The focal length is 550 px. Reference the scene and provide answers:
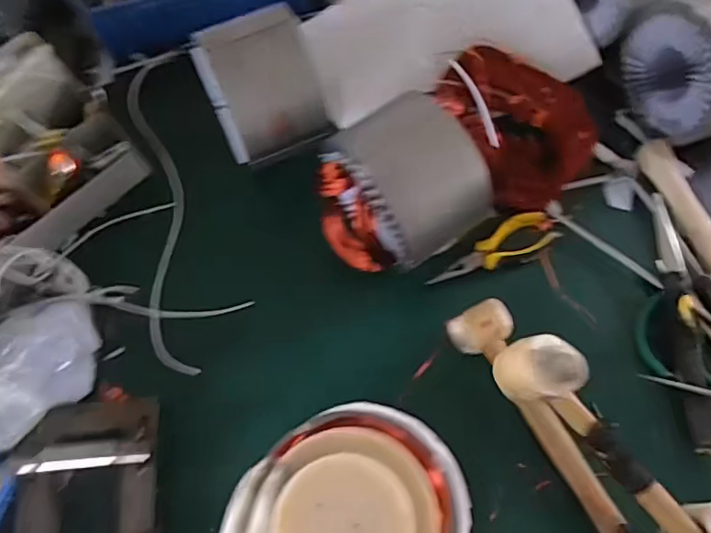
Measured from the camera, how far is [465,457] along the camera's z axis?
1.966 feet

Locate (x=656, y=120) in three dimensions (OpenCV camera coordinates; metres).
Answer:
(0.364, -0.177, 0.669)

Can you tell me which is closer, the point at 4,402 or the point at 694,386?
the point at 4,402

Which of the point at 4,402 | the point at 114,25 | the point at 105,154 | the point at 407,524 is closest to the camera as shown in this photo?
the point at 407,524

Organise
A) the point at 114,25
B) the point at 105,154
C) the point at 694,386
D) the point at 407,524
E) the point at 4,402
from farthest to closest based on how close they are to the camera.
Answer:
the point at 114,25, the point at 105,154, the point at 694,386, the point at 4,402, the point at 407,524

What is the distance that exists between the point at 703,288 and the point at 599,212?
14.2cm

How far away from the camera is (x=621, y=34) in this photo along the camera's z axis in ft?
2.214

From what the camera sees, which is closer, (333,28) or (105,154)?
(105,154)

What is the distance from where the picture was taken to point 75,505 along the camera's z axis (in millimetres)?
527

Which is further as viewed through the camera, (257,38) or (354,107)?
(354,107)

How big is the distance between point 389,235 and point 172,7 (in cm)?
44.6

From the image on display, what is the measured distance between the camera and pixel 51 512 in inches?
20.67

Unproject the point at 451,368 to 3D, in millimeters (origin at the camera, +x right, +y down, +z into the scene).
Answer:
(106, 114, 615)

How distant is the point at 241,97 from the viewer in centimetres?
55.8

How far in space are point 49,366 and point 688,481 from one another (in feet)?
2.114

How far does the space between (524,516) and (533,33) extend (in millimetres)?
576

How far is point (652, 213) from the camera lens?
625mm

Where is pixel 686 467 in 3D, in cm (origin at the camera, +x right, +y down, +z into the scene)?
(33.2, 20.1, 55.4)

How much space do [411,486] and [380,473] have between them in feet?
0.154

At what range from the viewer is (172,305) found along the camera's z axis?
63.1 cm

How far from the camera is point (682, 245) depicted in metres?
0.611

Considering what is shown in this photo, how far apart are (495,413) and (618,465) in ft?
0.724

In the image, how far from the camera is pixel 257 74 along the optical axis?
562 mm
